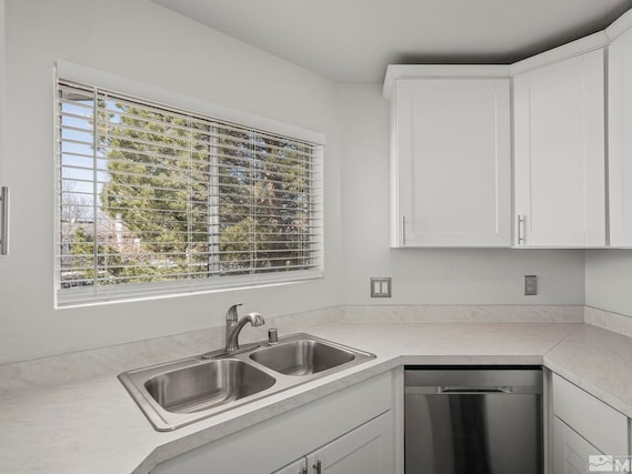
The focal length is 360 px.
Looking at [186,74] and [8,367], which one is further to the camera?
[186,74]

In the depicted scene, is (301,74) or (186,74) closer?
(186,74)

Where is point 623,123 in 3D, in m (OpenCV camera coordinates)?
(1.28, -0.47, 1.56)

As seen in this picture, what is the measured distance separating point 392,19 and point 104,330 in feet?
5.86

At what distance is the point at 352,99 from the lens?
227 centimetres

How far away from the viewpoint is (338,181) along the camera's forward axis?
2.24 m

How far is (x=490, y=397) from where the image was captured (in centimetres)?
158

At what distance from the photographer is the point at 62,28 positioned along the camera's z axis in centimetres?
124

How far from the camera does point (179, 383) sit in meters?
1.39

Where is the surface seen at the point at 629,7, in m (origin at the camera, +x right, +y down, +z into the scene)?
(1.34, -0.99, 1.60)

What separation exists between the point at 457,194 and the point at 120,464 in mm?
1790

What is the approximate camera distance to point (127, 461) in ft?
2.61

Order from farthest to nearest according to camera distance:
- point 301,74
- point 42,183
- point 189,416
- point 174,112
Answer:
point 301,74 > point 174,112 > point 42,183 > point 189,416

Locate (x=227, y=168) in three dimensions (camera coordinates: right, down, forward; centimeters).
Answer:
(-44, -34, 177)

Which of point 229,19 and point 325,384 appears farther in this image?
point 229,19

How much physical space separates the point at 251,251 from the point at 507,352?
1.27 m

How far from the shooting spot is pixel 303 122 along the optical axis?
2.07 metres

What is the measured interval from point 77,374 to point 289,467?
0.81 m

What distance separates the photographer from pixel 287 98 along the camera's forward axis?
1.99m

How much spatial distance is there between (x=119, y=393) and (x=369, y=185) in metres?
1.70

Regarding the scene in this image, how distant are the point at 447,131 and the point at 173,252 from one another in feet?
4.93

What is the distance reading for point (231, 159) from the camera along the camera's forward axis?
179 centimetres

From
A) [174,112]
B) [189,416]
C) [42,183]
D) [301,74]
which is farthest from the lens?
[301,74]
